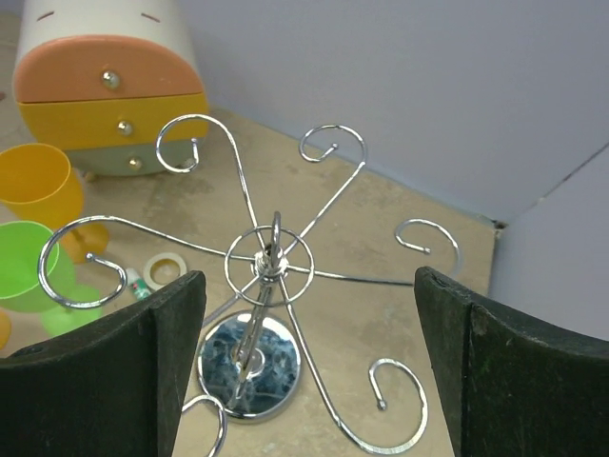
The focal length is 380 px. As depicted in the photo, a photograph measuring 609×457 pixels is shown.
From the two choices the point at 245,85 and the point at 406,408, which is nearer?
the point at 406,408

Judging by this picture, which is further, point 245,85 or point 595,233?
point 245,85

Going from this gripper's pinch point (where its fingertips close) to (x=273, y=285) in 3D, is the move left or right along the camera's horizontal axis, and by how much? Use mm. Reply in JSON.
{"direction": "left", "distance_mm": 23}

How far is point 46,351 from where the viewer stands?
2.82 inches

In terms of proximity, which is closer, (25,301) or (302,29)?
(25,301)

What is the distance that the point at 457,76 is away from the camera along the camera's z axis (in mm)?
553

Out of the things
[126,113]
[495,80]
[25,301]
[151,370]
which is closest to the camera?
[151,370]

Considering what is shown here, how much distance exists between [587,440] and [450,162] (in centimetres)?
67.0

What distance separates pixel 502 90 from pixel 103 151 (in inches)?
23.31

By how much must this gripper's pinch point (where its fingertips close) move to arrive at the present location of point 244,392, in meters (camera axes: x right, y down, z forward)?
(-0.084, 0.186, 0.323)

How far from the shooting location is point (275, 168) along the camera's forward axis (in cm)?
69.1

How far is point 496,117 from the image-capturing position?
0.580m

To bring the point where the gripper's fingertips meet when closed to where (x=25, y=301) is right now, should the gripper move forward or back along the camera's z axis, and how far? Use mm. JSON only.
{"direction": "forward", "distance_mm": 212}

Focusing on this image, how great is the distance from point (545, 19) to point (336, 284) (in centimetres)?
45.0

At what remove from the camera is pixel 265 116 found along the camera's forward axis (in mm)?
736

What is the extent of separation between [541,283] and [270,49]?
57.0 centimetres

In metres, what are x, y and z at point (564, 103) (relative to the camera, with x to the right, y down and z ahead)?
(0.363, -0.186, 0.527)

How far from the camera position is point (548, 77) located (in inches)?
20.05

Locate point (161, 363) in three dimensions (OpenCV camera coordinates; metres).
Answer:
(-0.042, 0.036, 0.104)

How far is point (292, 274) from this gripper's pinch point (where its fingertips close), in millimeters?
444

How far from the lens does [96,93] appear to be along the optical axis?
18.13 inches

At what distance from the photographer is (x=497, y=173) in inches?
25.95

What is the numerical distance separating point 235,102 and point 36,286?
1.661 feet

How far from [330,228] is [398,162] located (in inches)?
7.75

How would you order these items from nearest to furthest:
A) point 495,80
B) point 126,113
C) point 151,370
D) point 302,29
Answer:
point 151,370 → point 126,113 → point 495,80 → point 302,29

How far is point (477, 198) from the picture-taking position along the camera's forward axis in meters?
0.718

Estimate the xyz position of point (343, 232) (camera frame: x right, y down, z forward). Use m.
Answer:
(0.057, -0.001, 0.648)
